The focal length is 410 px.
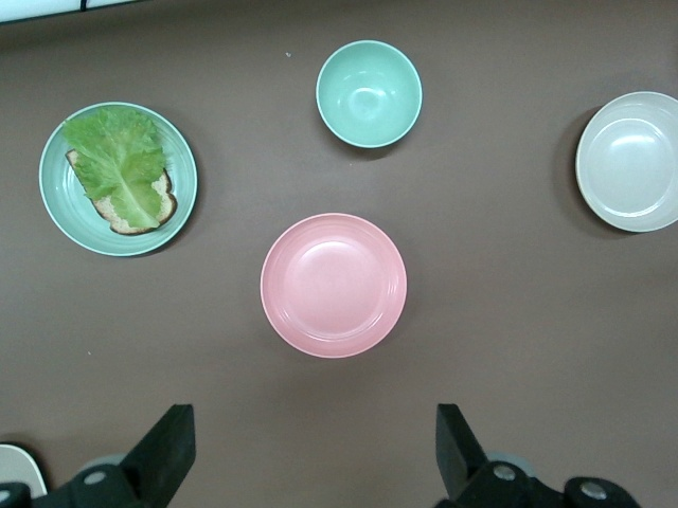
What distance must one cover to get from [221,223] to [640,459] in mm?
716

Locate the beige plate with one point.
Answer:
(15, 465)

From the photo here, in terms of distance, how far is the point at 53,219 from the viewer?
52.5 centimetres

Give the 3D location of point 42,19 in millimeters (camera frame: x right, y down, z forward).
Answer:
(-389, -311, 531)

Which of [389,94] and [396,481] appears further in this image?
[396,481]

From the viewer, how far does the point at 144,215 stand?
51.8cm

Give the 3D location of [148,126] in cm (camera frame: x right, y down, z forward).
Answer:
(-25.0, -17.1, 52.6)

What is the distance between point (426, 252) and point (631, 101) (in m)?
0.355

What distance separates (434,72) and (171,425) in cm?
56.8

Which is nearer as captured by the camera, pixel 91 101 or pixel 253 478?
pixel 91 101

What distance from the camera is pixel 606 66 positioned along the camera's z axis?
0.583 metres

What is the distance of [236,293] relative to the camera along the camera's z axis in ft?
1.867

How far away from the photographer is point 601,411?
0.613m

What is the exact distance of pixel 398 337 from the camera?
0.587m

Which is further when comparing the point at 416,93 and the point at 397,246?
the point at 397,246

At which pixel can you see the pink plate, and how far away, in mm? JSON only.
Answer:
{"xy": [334, 285], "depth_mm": 571}

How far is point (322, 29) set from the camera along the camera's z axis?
0.555 metres

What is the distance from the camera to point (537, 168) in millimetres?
585

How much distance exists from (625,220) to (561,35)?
10.99 inches
